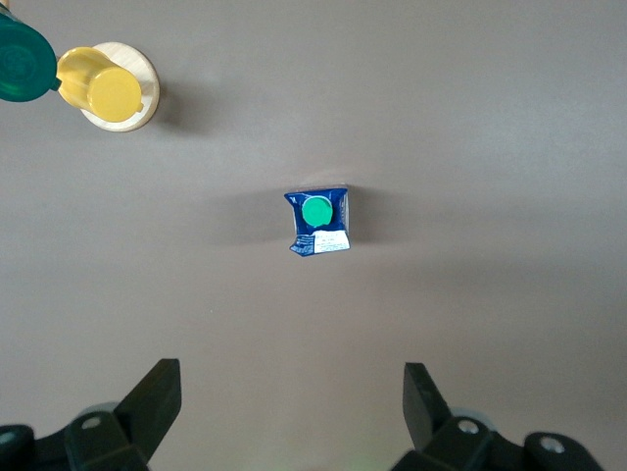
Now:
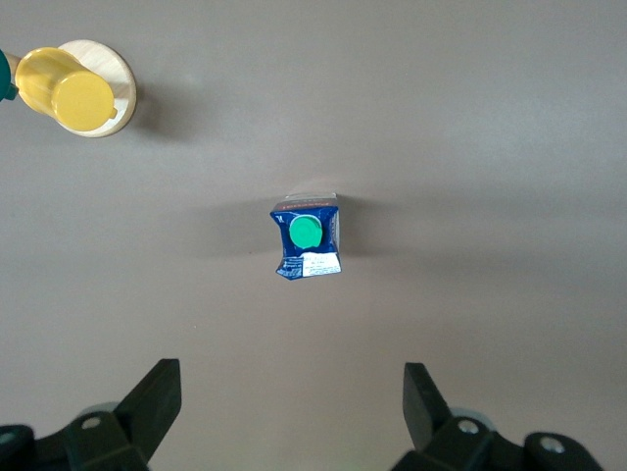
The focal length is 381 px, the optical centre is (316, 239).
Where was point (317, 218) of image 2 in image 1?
[328, 199]
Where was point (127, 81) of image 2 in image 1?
[152, 80]
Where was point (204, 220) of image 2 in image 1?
[221, 209]
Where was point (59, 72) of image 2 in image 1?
[93, 68]
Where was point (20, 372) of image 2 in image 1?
[48, 353]
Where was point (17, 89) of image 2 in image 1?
[60, 81]
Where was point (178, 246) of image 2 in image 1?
[197, 234]
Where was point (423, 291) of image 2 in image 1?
[430, 278]
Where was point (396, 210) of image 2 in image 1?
[403, 199]
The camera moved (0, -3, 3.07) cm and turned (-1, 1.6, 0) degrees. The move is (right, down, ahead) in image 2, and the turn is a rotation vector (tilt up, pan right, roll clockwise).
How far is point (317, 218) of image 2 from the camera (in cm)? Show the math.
Same point in image 1: (328, 199)
Lens distortion: small
Without the rotation = (328, 199) rotated by (1, -1.6, 0) degrees = (317, 192)
Shift in y = 192 - 218 = -26 px
Pixels from centre = 192 - 239 = -47 px
Depth = (focal length * move down - pixels from centre * move ahead) / shift = (381 * (-3) - (-47) * 3.07) / (-26) = (-1143 - (-144.29)) / (-26) = -998.71 / (-26) = 38.4 cm
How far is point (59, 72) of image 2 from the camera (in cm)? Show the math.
Same point in image 1: (93, 68)
Lens distortion: small
Without the rotation = (93, 68) rotated by (1, -1.6, 0) degrees = (77, 57)
Shift in x = 77 - 59 = 18 px
Pixels from centre = 77 - 316 = -239 px
Depth = (focal length * move right - pixels from centre * move ahead) / shift = (381 * 0 - (-239) * 3.07) / 18 = (0 - (-733.73)) / 18 = 733.73 / 18 = 40.8 cm
